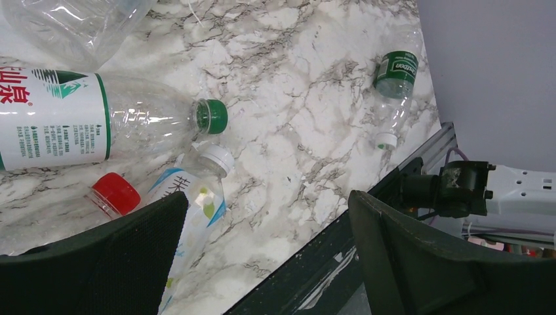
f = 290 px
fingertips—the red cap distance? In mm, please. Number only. 122
